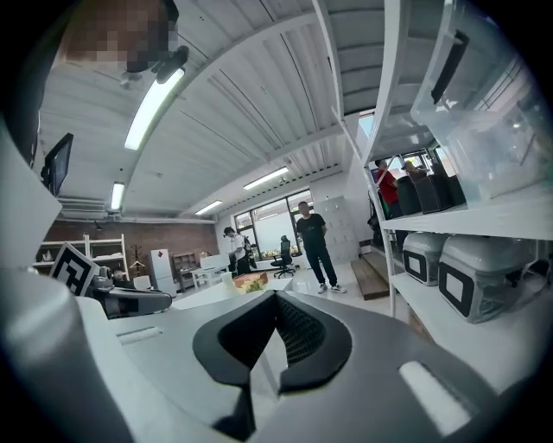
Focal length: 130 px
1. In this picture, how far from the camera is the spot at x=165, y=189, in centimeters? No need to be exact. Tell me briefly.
The z-distance from the camera to the spot at x=165, y=189 is 258cm.
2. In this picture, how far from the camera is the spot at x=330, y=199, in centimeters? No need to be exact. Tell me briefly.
The estimated depth of the spot at x=330, y=199 from the camera is 339cm.
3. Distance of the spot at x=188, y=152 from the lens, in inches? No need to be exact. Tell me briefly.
The z-distance from the camera to the spot at x=188, y=152 is 73in.
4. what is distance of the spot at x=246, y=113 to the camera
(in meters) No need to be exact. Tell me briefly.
The spot at x=246, y=113 has a depth from the camera of 1.50m.
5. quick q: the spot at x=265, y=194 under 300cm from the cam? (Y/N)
N
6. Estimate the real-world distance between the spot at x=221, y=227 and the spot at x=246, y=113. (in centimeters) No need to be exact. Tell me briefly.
distance from the spot at x=221, y=227 to the spot at x=246, y=113 is roughly 470cm
